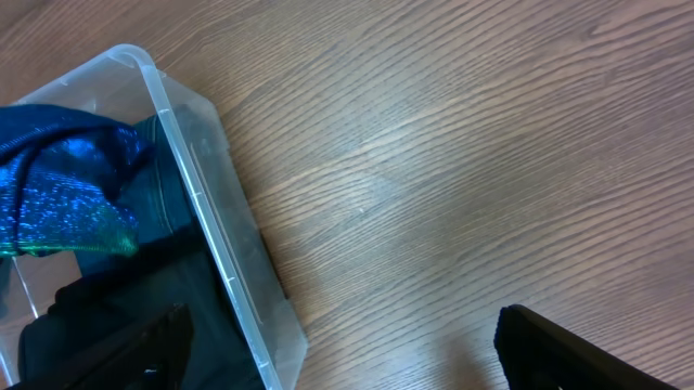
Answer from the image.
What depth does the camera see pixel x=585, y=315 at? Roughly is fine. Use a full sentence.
Pixel x=585, y=315 sits 38 cm from the camera.
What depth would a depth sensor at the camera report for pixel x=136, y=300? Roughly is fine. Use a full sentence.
The image puts pixel x=136, y=300 at a depth of 34 cm.
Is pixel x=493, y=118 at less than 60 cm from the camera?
Yes.
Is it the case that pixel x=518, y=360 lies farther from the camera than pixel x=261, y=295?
No.
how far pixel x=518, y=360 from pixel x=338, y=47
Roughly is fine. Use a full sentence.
distance from pixel x=518, y=360 to pixel x=338, y=47 is roughly 40 cm
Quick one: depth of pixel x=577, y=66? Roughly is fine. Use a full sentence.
The z-distance from the camera to pixel x=577, y=66 is 37 cm.
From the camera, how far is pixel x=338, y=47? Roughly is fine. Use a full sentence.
Pixel x=338, y=47 lies at roughly 41 cm from the camera.
